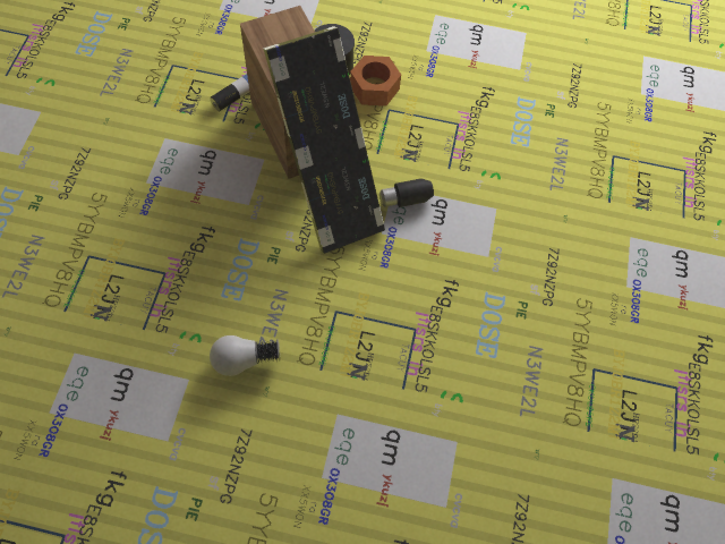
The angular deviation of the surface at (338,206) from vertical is 37°.
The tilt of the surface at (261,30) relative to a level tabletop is 0°.
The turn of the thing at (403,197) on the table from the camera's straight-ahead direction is 71°.
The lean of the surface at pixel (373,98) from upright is 0°.
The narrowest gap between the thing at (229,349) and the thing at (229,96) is 8.4 in.
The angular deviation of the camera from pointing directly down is 26°.
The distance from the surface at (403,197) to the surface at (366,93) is 4.3 in.
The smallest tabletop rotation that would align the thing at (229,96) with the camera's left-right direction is 42°.
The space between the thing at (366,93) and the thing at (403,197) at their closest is 3.4 in.
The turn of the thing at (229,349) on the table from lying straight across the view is 8°.
